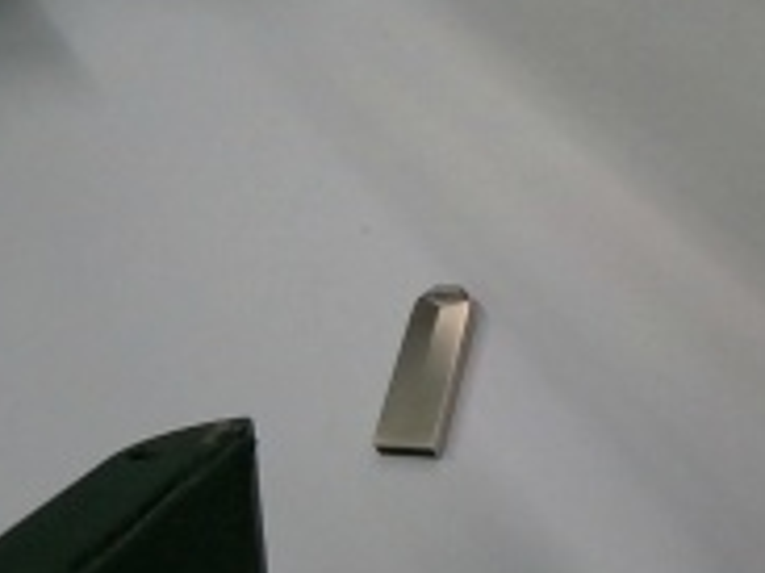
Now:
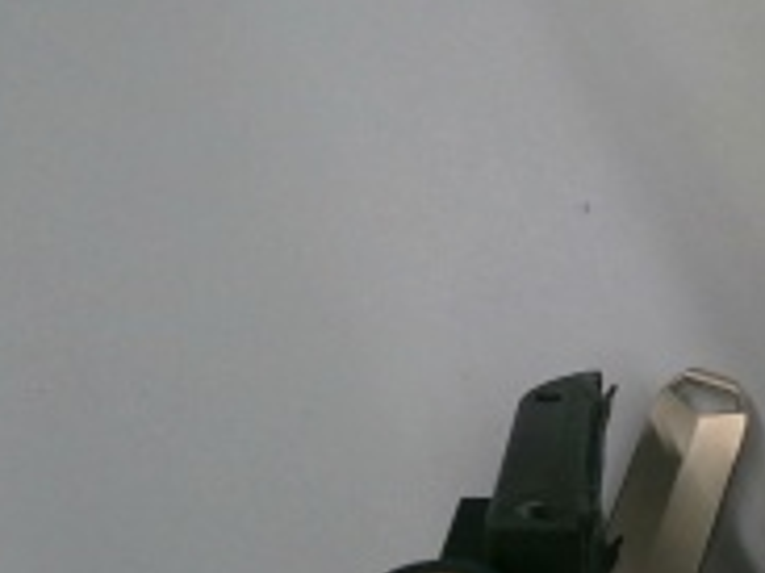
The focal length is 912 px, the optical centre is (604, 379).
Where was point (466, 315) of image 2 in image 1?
[294, 296]
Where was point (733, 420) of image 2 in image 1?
[461, 306]
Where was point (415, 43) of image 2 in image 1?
[244, 164]
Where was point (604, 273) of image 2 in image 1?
[377, 256]
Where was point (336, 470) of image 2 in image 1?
[222, 394]
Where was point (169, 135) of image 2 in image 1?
[87, 247]
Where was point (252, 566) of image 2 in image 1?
hidden
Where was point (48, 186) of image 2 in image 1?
[7, 291]
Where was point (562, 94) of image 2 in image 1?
[340, 171]
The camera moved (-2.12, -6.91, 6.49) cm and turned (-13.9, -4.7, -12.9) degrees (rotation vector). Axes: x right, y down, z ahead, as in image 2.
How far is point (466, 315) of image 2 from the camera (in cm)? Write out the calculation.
Match in image 1: (294, 296)
Lens distortion: small
Corrected for the turn = (294, 296) rotated by (13.9, 4.7, 12.9) degrees = (411, 7)
Shift in y = 7 - 315 = -308 px
Pixels from centre = 7 - 379 = -372 px
Depth = (focal length × move down - pixels from centre × move ahead) / shift = (912 × (-6.91) - (-372) × 6.49) / (-308) = (-6301.92 - (-2414.28)) / (-308) = -3887.64 / (-308) = 12.6 cm
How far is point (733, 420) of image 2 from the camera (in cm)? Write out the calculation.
Match in image 1: (461, 306)
Lens distortion: small
Corrected for the turn = (461, 306) rotated by (13.9, 4.7, 12.9) degrees = (577, 54)
Shift in y = 54 - 420 = -366 px
Pixels from centre = 54 - 379 = -325 px
Depth = (focal length × move down - pixels from centre × move ahead) / shift = (912 × (-6.91) - (-325) × 6.49) / (-366) = (-6301.92 - (-2109.25)) / (-366) = -4192.67 / (-366) = 11.5 cm
